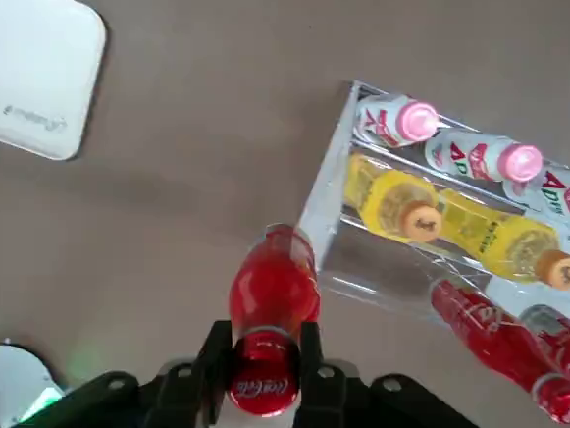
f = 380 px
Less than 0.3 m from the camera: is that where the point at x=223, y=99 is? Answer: No.
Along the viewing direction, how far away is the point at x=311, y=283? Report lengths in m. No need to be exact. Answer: 0.19 m.
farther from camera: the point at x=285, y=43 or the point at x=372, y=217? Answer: The point at x=285, y=43.
